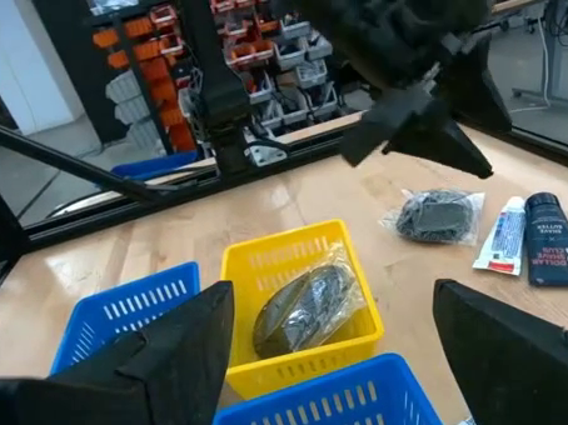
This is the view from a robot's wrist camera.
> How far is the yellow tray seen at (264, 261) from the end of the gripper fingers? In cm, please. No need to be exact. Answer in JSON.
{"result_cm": 28}
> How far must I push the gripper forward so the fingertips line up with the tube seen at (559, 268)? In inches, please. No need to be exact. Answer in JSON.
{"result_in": 8}
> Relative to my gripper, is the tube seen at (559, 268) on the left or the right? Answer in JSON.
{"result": "right"}
